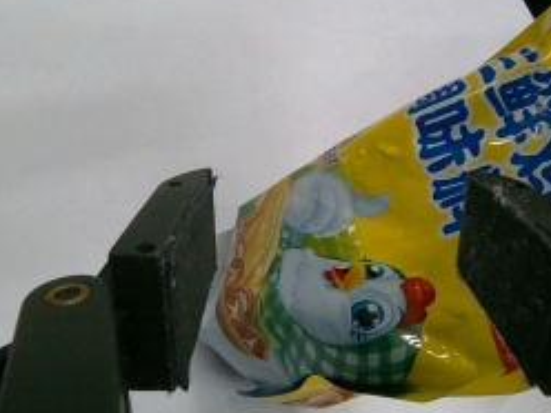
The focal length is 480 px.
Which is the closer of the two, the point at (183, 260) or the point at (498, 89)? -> The point at (183, 260)
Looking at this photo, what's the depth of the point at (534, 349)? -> 77 mm
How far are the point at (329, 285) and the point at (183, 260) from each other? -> 77 mm
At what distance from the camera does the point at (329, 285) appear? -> 151 mm
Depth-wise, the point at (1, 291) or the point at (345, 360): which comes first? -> The point at (345, 360)
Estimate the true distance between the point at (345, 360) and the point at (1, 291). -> 123 mm
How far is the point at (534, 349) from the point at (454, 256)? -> 67 mm
